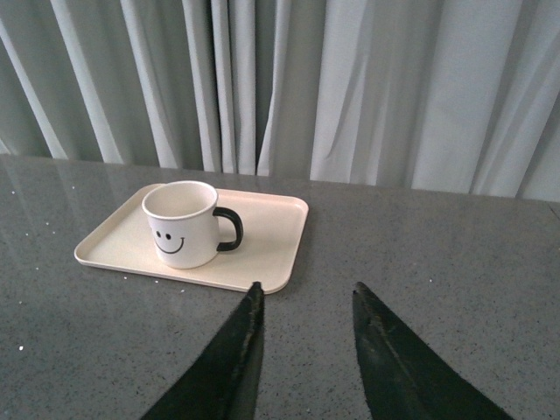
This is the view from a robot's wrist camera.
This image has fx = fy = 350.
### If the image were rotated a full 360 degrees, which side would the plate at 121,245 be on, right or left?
left

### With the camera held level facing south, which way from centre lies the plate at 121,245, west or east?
east

